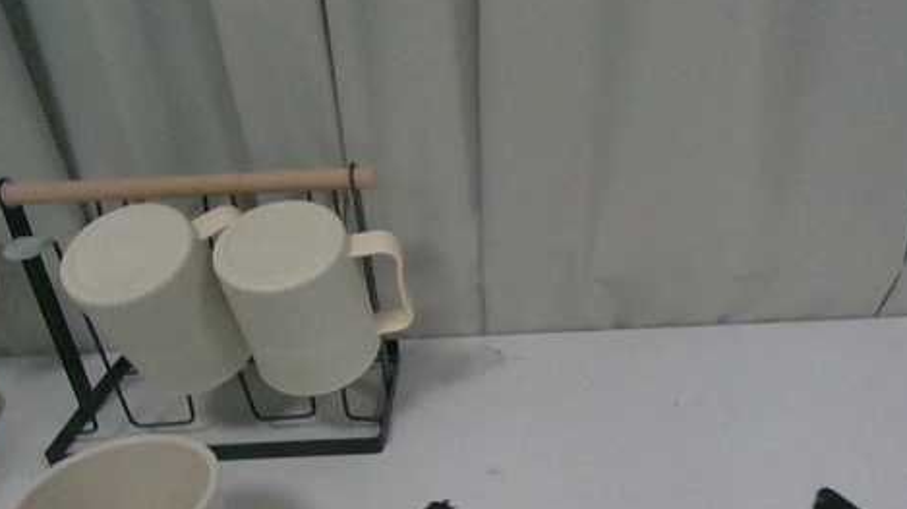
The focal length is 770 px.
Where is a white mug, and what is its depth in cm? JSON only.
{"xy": [138, 271], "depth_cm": 41.8}
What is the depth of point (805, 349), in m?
0.613
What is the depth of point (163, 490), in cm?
40.0
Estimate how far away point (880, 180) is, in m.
0.566
